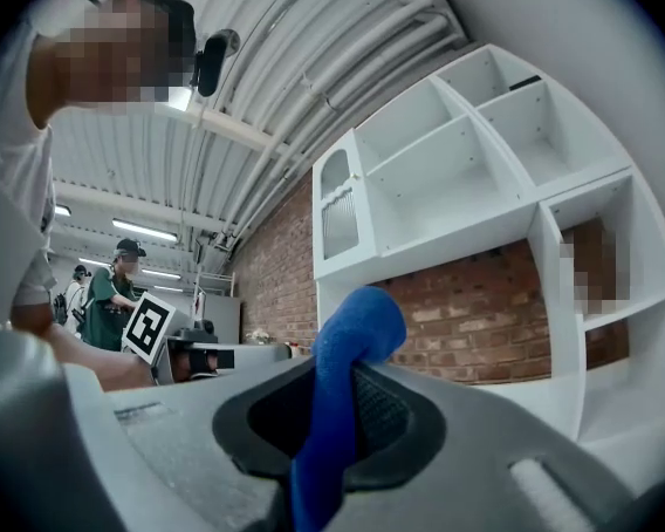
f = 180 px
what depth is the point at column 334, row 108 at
103.9cm
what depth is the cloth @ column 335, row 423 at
8.3cm
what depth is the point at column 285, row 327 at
144.5cm
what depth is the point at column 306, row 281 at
133.5cm
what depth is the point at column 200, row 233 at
308.5cm
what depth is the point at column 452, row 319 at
56.6cm
